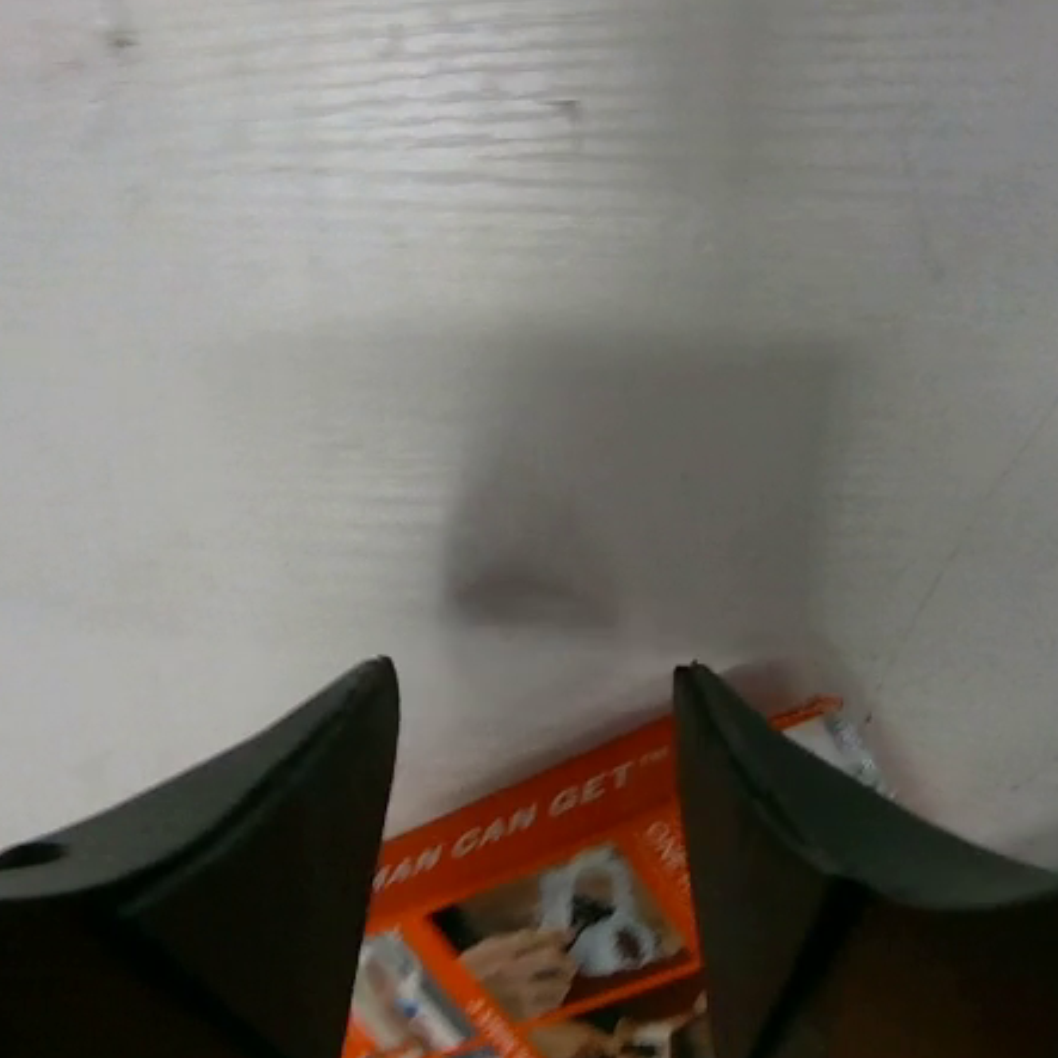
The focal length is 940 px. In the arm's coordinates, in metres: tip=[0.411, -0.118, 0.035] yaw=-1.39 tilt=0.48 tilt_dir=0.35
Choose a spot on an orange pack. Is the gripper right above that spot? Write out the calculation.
Orange pack: pixel (531, 999)
Going straight down, the gripper lands at: (554, 622)
Gap right in the picture: about -0.002 m
Gap up in the picture: about -0.068 m
Picture right, in the arm's axes = (cos(yaw), sin(yaw)) = (cos(-1.39), sin(-1.39)) = (0.180, -0.984)
Picture up, in the arm's axes = (-sin(yaw), cos(yaw)) = (0.984, 0.180)
Move = gap right * picture right + gap up * picture up = -0.002 * (0.180, -0.984) + (-0.068) * (0.984, 0.180) = (-0.067, -0.010) m
Target = tip + move = (0.411, -0.118) + (-0.067, -0.010) = (0.344, -0.128) m
Length of the move = sqrt((-0.067)^2 + (-0.010)^2) = 0.068 m
Lined up (within 0.02 m)? 0.068 >= 0.02, so no
